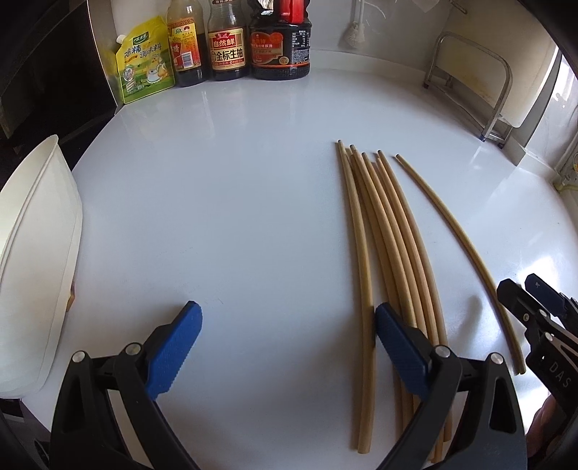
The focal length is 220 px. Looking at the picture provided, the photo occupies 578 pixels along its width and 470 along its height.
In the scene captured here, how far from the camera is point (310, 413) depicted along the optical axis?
8.8 centimetres

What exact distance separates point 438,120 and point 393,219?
0.868ft

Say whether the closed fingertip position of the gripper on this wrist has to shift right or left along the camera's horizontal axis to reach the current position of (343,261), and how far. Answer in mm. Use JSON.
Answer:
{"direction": "right", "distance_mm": 34}

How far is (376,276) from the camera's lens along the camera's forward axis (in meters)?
0.126

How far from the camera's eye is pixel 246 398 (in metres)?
0.092

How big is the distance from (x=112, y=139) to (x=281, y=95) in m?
0.259

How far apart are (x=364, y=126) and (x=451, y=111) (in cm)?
26.9

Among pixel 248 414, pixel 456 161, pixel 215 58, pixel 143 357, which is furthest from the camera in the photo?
pixel 215 58

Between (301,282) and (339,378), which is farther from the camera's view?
(301,282)

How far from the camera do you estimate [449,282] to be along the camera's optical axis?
0.405 feet

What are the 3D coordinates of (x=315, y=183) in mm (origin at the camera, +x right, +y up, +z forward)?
(21, 45, 164)

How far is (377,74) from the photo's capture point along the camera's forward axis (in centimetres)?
34.0

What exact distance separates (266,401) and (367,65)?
1.750 feet

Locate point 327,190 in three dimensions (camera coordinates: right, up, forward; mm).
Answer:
(29, 39, 161)

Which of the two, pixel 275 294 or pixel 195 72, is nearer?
pixel 275 294

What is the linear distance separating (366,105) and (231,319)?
0.298 meters

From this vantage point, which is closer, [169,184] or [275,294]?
[275,294]

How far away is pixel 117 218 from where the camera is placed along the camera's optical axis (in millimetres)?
149

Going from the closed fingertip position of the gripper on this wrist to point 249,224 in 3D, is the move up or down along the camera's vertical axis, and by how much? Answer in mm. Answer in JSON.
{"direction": "up", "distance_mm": 47}

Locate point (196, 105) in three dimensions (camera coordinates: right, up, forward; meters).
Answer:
(-0.128, 0.192, 0.247)

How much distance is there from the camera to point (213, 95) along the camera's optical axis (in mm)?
262

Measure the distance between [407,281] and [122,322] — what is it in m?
0.184

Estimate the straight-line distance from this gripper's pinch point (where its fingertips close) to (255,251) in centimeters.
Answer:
3.6

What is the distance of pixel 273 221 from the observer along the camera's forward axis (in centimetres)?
14.6

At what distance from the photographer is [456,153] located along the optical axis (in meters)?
0.204

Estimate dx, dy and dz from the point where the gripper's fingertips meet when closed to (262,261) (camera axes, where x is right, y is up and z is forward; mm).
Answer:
(-15, 23, 1)

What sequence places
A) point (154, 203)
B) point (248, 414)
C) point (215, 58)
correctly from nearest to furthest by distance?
point (248, 414) → point (154, 203) → point (215, 58)
